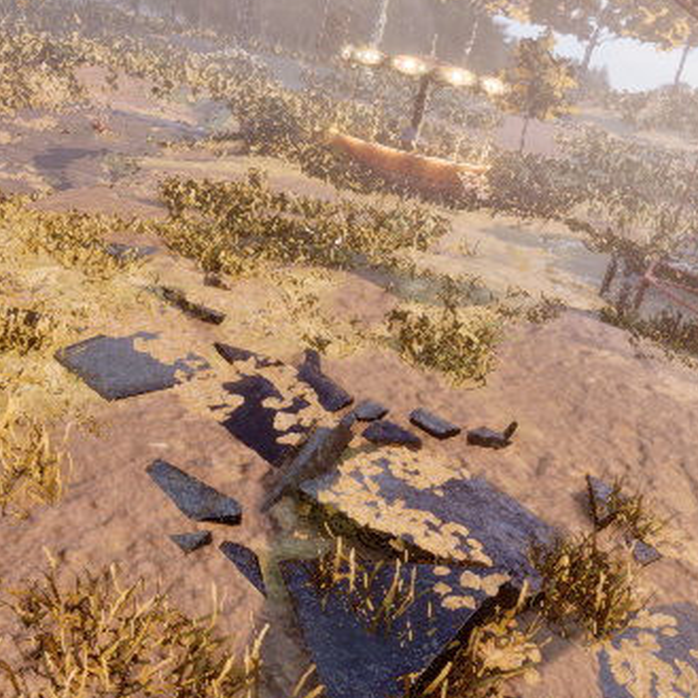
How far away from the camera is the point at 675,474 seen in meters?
8.70

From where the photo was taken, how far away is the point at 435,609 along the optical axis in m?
5.17

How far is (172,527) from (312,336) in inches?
199

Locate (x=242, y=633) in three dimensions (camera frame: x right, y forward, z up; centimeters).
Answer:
(-77, 513, -208)

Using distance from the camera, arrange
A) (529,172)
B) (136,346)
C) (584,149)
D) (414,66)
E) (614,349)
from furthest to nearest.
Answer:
1. (584,149)
2. (529,172)
3. (414,66)
4. (614,349)
5. (136,346)

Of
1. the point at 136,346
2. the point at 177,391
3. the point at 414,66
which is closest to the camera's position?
the point at 177,391

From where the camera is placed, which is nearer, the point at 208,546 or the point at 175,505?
the point at 208,546

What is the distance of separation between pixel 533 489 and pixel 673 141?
57677 mm

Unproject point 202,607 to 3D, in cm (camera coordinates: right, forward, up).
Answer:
(-109, 529, -195)

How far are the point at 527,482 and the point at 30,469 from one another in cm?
525

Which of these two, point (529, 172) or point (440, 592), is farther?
point (529, 172)

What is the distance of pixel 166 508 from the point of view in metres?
6.29

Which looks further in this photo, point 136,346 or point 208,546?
point 136,346

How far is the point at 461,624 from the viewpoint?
5033 mm

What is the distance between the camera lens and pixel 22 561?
539cm

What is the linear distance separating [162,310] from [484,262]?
33.0 feet

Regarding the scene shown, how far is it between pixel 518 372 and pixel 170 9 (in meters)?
80.4

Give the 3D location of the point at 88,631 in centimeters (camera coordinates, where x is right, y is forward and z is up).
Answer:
(-170, 463, -184)

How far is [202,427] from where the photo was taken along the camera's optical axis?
7.69 metres

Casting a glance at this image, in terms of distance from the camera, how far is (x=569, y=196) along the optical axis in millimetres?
32222

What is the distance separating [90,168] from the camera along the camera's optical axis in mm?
20789

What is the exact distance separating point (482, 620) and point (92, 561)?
3.08 metres

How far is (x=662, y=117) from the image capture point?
59821 mm
